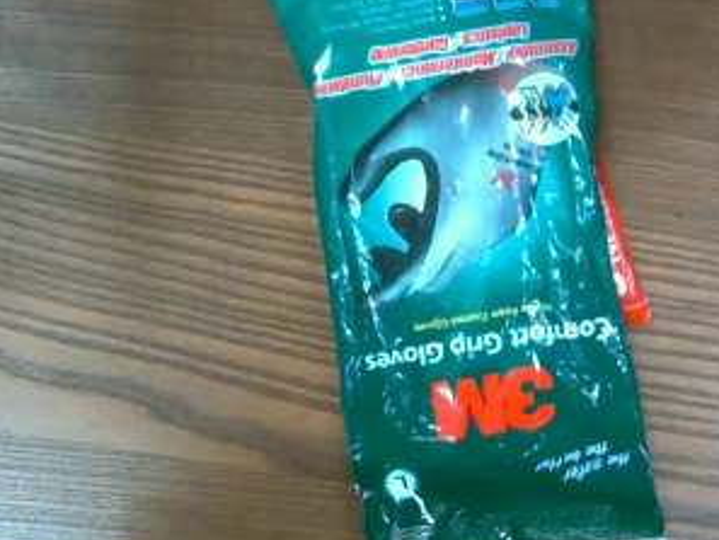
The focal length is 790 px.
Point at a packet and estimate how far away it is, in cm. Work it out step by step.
Position in the image: (436, 27)
Endpoints: (329, 270), (606, 228)
Apparent size = √((606 - 329)² + (270 - 228)²) = 280 px
Real size ≈ 12.6 cm
Depth = focal length × real size / apparent size = 790 × 12.6 / 280 = 35.5 cm
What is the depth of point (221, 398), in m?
0.39
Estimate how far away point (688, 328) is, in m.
0.38
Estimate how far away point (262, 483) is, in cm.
38.9
